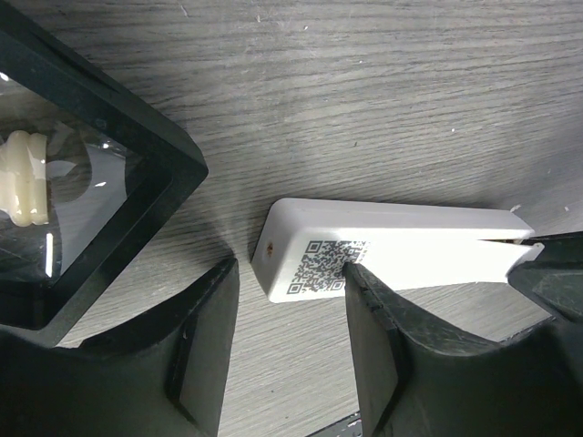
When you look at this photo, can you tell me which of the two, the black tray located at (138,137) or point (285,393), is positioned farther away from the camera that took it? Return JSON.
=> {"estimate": "point (285,393)"}
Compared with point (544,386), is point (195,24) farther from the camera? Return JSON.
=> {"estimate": true}
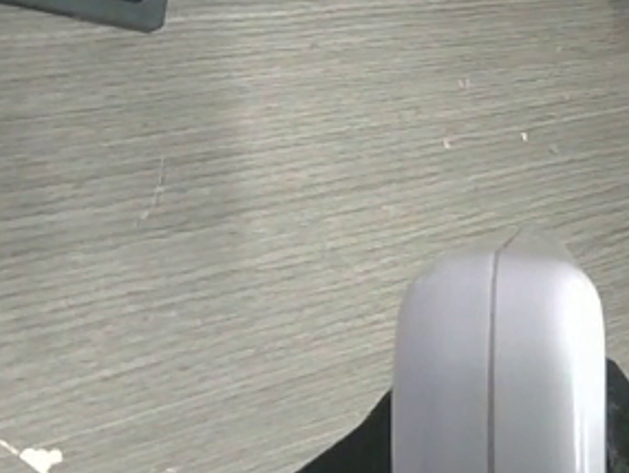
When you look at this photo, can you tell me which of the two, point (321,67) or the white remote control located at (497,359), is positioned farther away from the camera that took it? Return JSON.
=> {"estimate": "point (321,67)"}
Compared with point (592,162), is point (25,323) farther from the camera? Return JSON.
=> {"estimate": false}
